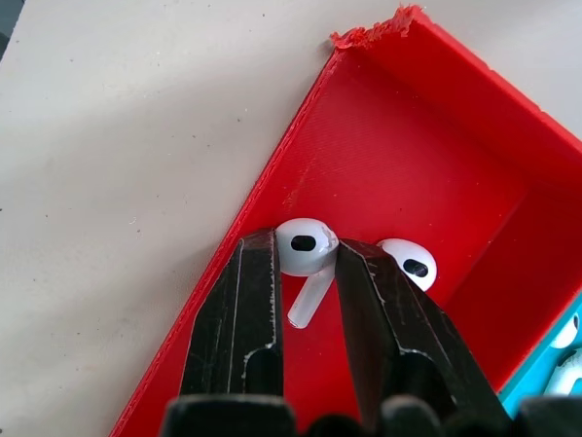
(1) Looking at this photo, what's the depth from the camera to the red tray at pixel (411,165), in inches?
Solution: Estimated at 4.1 in.
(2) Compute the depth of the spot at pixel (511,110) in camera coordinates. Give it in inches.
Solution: Roughly 3.1 in from the viewpoint.
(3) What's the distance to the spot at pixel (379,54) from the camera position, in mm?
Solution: It's about 91 mm away.
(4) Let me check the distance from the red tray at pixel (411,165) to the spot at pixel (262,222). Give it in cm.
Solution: Roughly 4.3 cm in a straight line.
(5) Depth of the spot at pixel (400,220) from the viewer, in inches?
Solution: It's about 4.3 in away.
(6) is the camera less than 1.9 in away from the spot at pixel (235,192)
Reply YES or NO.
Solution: NO
